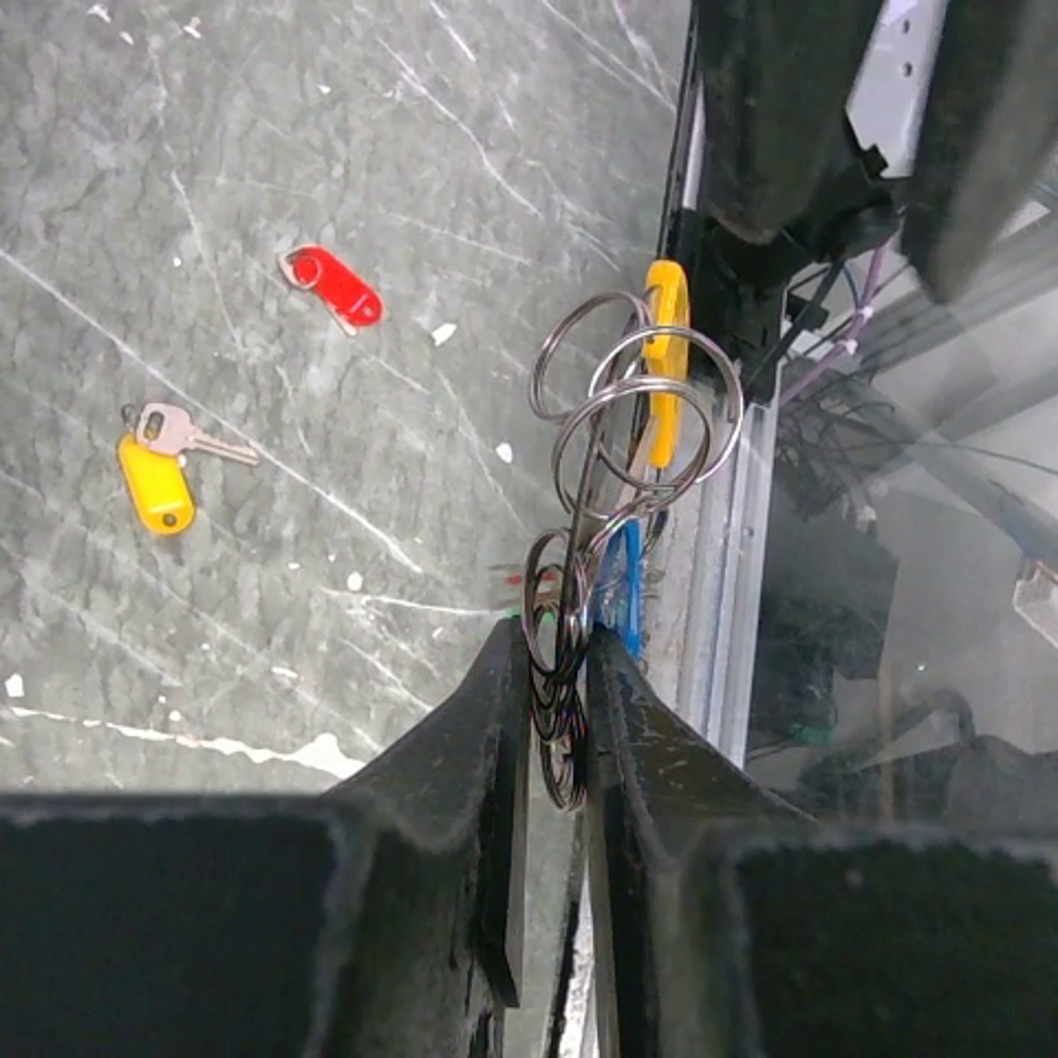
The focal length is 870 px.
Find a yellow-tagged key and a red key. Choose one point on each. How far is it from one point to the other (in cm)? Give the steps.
Yellow-tagged key: pixel (155, 474), depth ~ 37.6 cm
Red key: pixel (311, 270), depth ~ 43.0 cm
Difference in the image plane ~ 11.8 cm
Depth difference = 43.0 - 37.6 = 5.4 cm
Distance = sqrt(difference in the image plane**2 + depth difference**2) = sqrt(11.8**2 + 5.4**2) = 13.0 cm
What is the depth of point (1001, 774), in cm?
59.2
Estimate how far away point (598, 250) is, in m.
0.52
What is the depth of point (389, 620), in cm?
41.3
